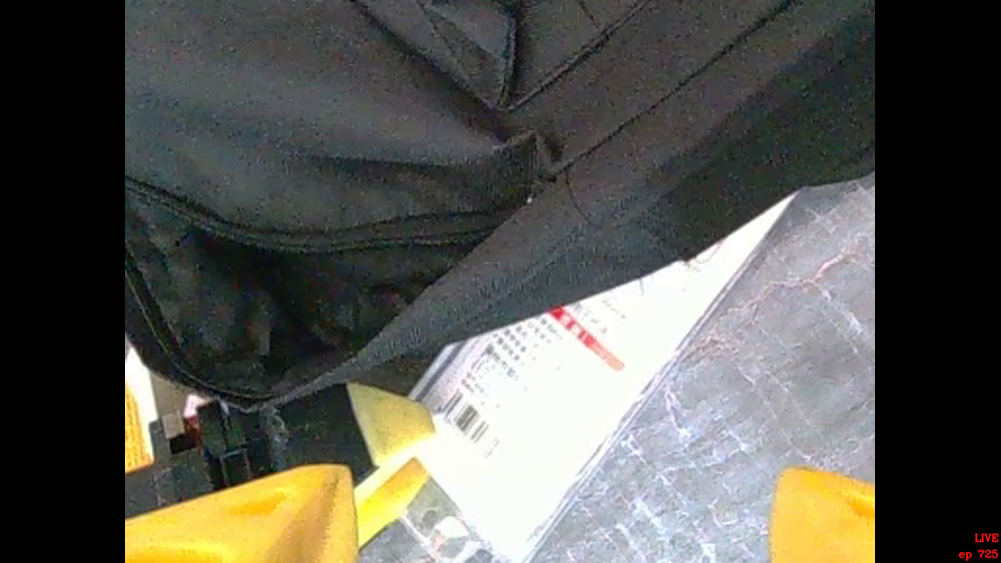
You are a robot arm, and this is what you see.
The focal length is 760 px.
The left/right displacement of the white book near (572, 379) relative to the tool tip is 4 mm to the right.
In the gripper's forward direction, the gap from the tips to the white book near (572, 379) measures 186 mm.
